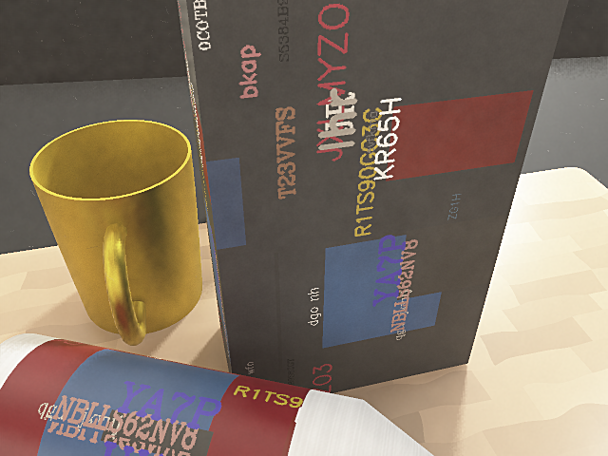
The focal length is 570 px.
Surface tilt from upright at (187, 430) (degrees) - 77°
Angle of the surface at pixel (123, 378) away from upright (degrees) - 80°
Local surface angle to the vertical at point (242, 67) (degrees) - 0°
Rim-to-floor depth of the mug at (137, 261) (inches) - 3.6 in
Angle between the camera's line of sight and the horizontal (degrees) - 38°
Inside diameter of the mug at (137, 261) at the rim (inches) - 3.1 in
